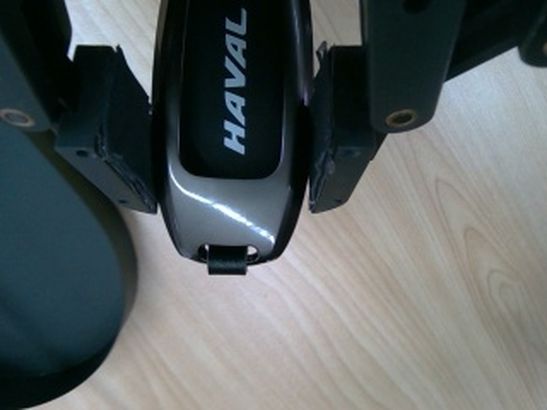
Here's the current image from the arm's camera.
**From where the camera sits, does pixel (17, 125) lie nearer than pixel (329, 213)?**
Yes

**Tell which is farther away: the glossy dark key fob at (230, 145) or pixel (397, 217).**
pixel (397, 217)

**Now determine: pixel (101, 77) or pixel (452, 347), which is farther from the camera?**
pixel (452, 347)

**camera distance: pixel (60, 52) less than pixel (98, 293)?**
Yes

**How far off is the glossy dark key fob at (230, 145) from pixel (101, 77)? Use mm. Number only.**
30

